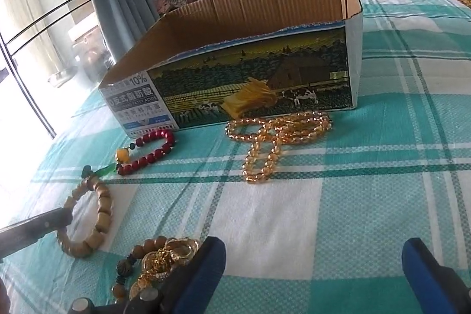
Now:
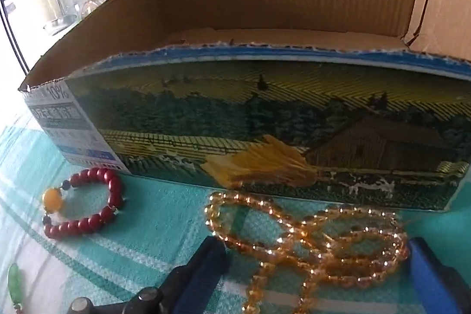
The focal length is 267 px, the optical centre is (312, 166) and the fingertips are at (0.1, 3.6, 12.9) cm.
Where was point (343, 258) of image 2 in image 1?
[294, 131]
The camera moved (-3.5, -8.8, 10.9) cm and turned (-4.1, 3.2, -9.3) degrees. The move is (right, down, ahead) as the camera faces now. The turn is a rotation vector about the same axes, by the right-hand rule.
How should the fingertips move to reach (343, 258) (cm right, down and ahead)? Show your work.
Match in image 1: (294, 131)
Lens distortion: small
With the camera's turn undone = (294, 131) rotated by (4.1, -3.2, 9.3) degrees = (286, 107)
Shift in y = 107 - 258 = -151 px
Pixels from centre = 107 - 166 = -59 px
Depth = (focal length × move down - pixels from centre × move ahead) / shift = (267 × (-8.8) - (-59) × 10.9) / (-151) = (-2349.6 - (-643.1)) / (-151) = -1706.5 / (-151) = 11.3 cm
Right of the camera ≈ 1.4 cm
Down from the camera ≈ 4.1 cm
From the fingertips = (right, down, depth) - fingertips = (1.4, 4.1, 11.3) - (0.1, 3.6, 12.9) = (1.3, 0.5, -1.6) cm
If I closed now, would that point be between the fingertips? yes
